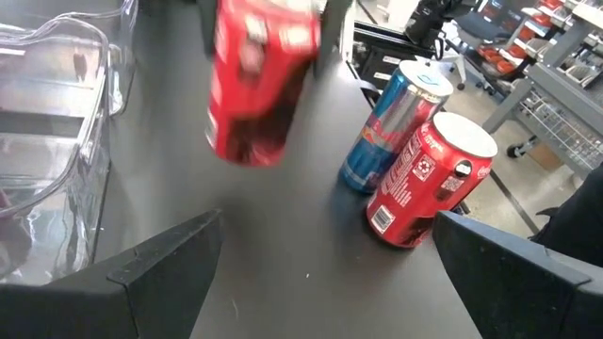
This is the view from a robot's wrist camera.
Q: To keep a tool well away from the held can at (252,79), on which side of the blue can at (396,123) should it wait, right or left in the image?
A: right
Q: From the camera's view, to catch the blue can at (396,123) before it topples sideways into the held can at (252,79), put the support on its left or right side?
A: left
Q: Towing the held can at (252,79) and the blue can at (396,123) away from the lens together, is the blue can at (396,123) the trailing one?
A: no
